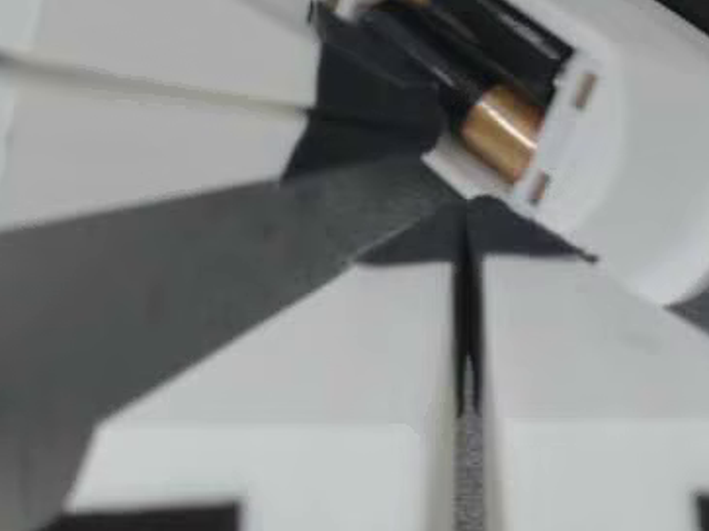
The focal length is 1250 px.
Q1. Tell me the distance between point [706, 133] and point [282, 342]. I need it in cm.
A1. 13.2 cm

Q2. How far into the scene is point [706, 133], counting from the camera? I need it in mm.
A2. 197 mm

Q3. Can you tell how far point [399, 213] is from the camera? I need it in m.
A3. 0.272 m

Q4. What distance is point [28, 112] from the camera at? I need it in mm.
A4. 169 mm

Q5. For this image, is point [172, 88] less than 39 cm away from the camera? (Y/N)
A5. Y

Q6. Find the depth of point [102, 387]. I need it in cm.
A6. 36.6 cm

